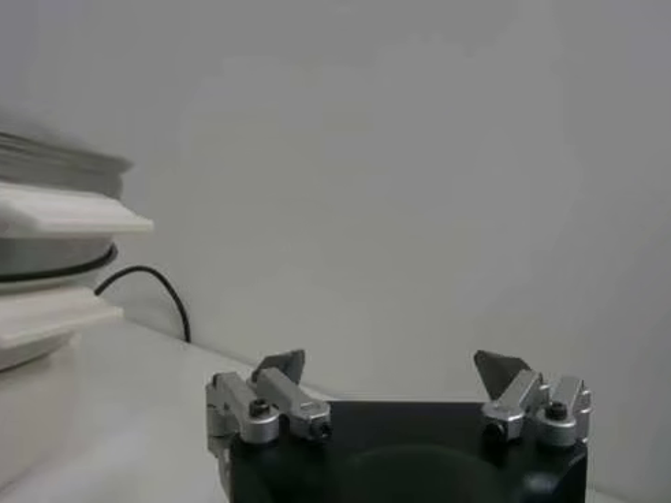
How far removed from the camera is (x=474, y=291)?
1.616ft

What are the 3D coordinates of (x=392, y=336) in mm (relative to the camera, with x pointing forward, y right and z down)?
(525, 68, 101)

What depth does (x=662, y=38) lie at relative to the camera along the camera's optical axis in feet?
1.396

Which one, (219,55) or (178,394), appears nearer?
(178,394)

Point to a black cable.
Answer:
(175, 295)

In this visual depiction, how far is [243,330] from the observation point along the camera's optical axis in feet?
1.915

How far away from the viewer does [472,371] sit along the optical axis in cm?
49.8

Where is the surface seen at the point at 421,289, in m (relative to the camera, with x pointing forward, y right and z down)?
(0.512, 0.100, 0.043)

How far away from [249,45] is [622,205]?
1.553 ft

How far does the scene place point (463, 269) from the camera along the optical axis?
0.495 metres

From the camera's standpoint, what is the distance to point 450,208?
49.8cm

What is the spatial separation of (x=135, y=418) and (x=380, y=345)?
0.263 metres

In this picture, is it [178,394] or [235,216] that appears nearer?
[178,394]

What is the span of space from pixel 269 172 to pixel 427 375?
31.0cm

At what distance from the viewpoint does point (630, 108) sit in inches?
17.17

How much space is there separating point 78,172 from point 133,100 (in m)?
0.405

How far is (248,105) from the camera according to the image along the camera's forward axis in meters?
0.571

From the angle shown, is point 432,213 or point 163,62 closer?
point 432,213
